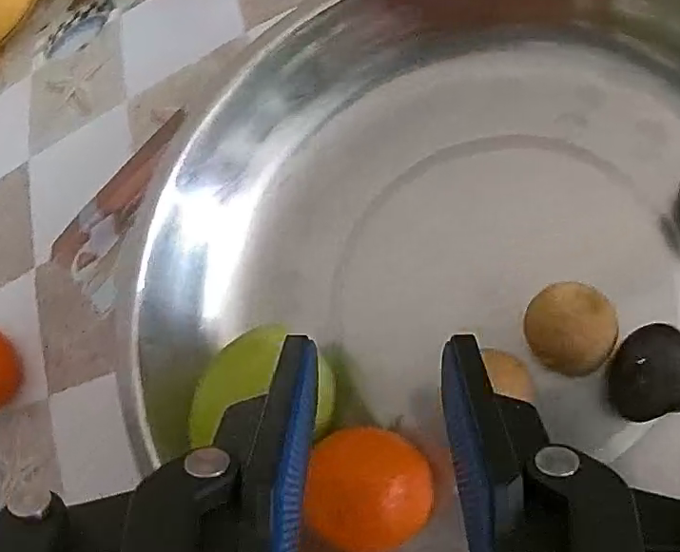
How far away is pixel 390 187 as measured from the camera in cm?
19.5

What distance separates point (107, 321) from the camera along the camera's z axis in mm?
224

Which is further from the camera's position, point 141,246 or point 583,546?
point 141,246

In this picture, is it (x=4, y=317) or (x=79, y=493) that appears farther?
(x=4, y=317)

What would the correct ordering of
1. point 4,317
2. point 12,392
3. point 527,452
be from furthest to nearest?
point 4,317, point 12,392, point 527,452

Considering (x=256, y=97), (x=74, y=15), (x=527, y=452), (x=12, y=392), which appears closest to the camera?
(x=527, y=452)

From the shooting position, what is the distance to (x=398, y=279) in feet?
0.612

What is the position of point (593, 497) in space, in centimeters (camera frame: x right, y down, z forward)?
(3.3, 3.0, 6.8)

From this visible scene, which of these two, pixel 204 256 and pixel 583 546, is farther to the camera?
pixel 204 256

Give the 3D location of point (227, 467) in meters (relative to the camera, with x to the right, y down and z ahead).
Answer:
(-0.016, 0.028, 0.081)

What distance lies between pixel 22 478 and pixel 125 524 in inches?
7.78

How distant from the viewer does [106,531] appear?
7.5cm

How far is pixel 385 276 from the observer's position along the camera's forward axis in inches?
7.41

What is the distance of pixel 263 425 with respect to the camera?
0.091 metres

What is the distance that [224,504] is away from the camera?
0.256 ft

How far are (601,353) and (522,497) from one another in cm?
8.3

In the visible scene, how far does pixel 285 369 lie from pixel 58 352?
0.164 metres

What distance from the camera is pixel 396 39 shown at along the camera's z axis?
19.2cm

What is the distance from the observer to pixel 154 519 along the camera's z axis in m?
0.070

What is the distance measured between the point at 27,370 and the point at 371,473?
17.4 cm

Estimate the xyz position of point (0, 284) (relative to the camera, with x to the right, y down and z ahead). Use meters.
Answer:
(-0.168, 0.009, 0.254)

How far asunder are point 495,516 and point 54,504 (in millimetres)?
61

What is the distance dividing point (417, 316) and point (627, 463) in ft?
0.259
